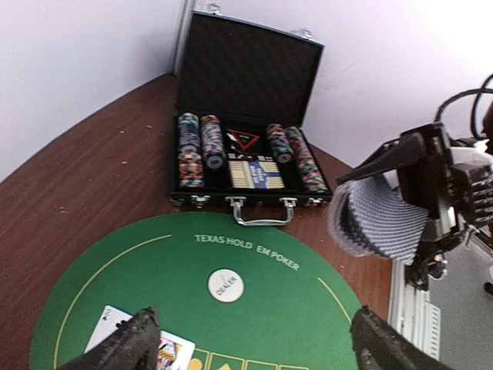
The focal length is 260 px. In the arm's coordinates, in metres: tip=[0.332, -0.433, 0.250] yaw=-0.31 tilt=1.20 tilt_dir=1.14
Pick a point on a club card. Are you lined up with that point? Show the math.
Club card: at (175, 352)
Spot straight below the gripper: (199, 365)
Error right in the picture ≈ -0.030 m
Error up in the picture ≈ 0.012 m
Picture right, in the arm's axes = (cos(yaw), sin(yaw)) = (cos(-0.31), sin(-0.31)) = (0.952, -0.305)
Picture up, in the arm's axes = (-sin(yaw), cos(yaw)) = (0.305, 0.952)
Move = error right × picture right + error up × picture up = -0.030 × (0.952, -0.305) + 0.012 × (0.305, 0.952) = (-0.025, 0.021) m
New position = tip + move = (0.332, -0.433) + (-0.025, 0.021) = (0.307, -0.412) m
Length of the move = √((-0.025)² + 0.021²) = 0.033 m
Lined up (within 0.02 m)? 0.033 ≥ 0.02, so no
